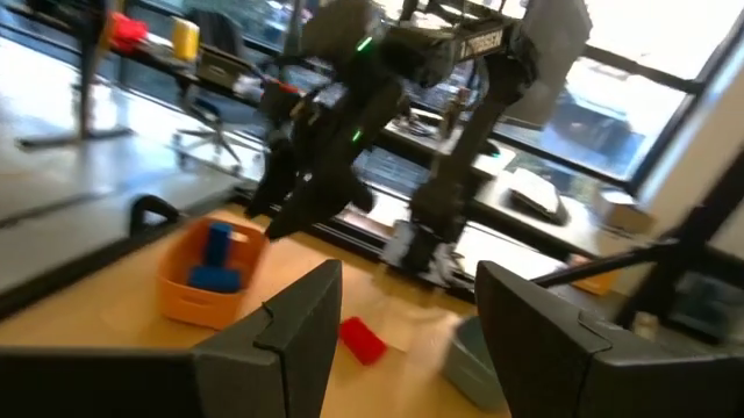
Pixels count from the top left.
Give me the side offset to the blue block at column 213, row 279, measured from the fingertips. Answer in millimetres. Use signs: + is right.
-217
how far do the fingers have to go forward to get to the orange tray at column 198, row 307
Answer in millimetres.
252
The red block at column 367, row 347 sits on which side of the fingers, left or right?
left
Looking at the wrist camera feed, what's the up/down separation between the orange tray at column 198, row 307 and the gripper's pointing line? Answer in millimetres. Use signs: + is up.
-182
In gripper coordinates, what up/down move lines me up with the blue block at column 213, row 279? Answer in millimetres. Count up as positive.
-186
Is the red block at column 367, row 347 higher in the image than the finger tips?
No.
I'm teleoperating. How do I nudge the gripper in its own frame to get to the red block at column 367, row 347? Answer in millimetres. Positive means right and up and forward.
(-21, -265, 289)
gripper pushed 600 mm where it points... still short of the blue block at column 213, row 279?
No.
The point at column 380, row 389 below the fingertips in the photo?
Yes.
